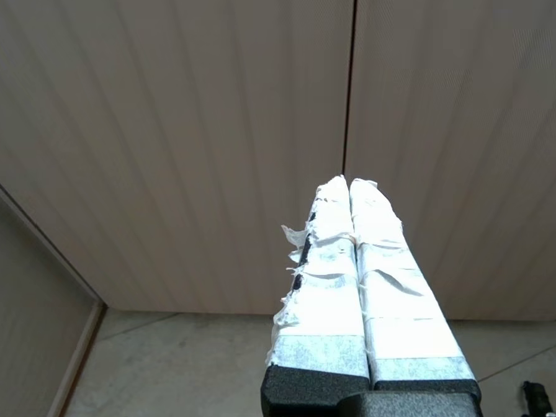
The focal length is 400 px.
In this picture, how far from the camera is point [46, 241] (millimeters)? 640
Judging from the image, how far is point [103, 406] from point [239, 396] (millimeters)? 234
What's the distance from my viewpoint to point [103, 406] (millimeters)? 718
